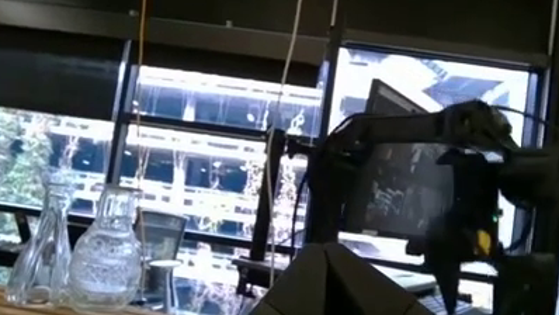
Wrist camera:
1. Which one's nearer, the spot at pixel (17, 173) or the spot at pixel (360, 217)?
1: the spot at pixel (360, 217)
2: the spot at pixel (17, 173)
1
2. depth of the spot at pixel (70, 149) relative to the spot at pixel (311, 179), how much more
1: 0.2 metres
2: 0.5 metres
3: 2.5 metres
4: 1.2 metres
3
3. Measure the spot at pixel (299, 111) to the spot at pixel (311, 179), straight line.
1: 1.3 metres
2: 11.3 metres
3: 2.6 metres
4: 5.4 metres
3
4. Does the spot at pixel (76, 310) or the spot at pixel (299, 111) sit farther from the camera?
1: the spot at pixel (76, 310)
2: the spot at pixel (299, 111)
2
